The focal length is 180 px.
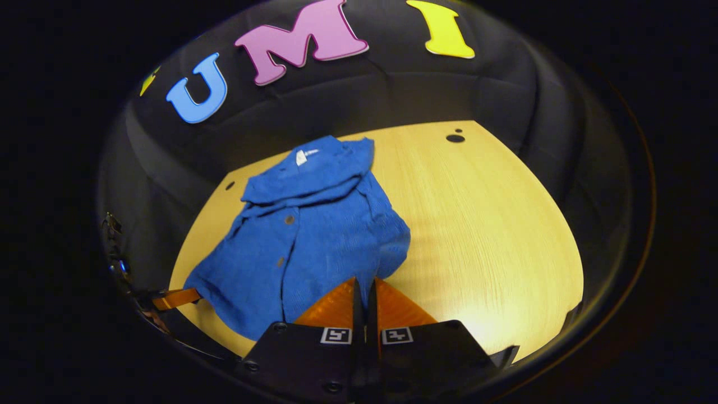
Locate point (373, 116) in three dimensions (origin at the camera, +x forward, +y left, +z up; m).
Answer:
(0.507, -0.038, 0.324)

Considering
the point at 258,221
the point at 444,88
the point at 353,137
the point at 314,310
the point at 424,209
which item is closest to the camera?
the point at 314,310

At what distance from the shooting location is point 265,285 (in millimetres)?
228

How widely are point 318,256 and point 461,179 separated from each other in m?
0.31

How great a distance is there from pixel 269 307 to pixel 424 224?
0.27 meters

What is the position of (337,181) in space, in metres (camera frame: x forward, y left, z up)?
(0.344, 0.045, 0.056)

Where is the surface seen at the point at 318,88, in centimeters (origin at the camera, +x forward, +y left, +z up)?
(40.1, 12.3, 38.7)

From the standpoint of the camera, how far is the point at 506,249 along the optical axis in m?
0.20

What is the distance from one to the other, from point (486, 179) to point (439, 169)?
0.354 ft

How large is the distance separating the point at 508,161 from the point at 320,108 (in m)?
0.55

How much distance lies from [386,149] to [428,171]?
0.15m

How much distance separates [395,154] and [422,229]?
0.25m

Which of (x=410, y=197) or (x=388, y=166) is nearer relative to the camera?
(x=410, y=197)

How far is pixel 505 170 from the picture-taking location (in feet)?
0.99

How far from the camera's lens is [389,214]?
28.7cm

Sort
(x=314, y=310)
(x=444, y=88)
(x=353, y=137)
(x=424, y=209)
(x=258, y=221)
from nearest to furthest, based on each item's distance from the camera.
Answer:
(x=314, y=310), (x=424, y=209), (x=258, y=221), (x=444, y=88), (x=353, y=137)

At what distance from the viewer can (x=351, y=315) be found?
87 millimetres

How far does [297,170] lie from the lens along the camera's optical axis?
1.544 ft

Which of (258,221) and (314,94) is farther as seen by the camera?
(314,94)

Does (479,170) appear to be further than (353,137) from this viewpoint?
No

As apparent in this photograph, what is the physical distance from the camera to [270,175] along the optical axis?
0.50 meters

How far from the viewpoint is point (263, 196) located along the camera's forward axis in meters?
0.38

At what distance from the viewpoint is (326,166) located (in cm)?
43.0
